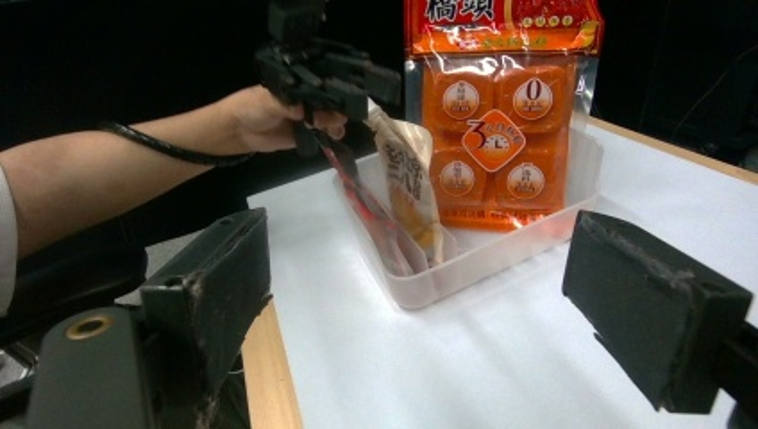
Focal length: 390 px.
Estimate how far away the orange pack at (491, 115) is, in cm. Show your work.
True size ~ 17.4 cm
Endpoints: (408, 115), (585, 115)
Apparent size = 585 - 408 = 177 px
Distance = focal length * true size / apparent size = 390 * 17.4 / 177 = 38.3 cm
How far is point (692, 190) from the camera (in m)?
0.413
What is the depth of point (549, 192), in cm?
39.0
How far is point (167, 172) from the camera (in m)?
0.419
